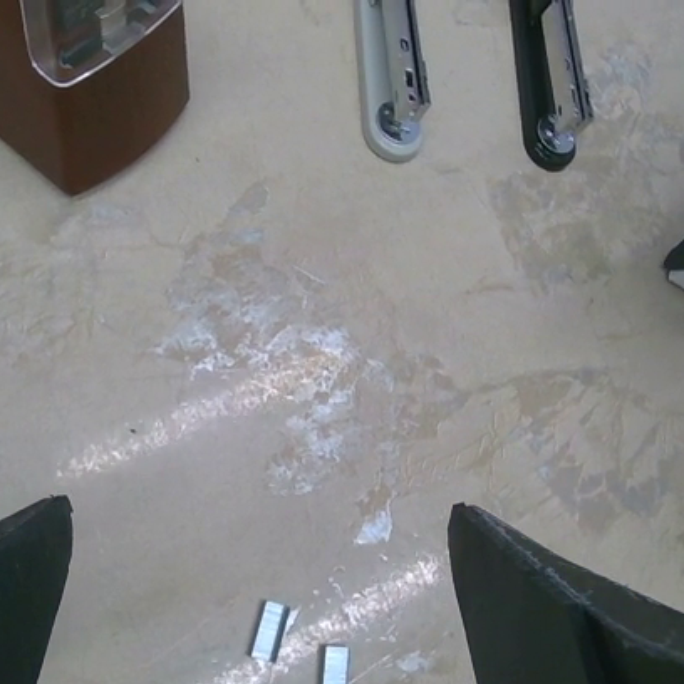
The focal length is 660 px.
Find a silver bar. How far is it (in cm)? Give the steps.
Location: (275, 612)
Edges: (262, 659), (277, 604)
Apparent size = √((277 - 262)² + (659 - 604)²) = 57 px
Physical size ≈ 2.6 cm
Distance from the camera = focal length · physical size / apparent size = 660 · 2.6 / 57 = 30.1 cm
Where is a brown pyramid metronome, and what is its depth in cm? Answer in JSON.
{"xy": [77, 82], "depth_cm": 27.0}
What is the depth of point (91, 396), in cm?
31.0
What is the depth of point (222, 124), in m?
0.364
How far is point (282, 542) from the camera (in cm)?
32.1
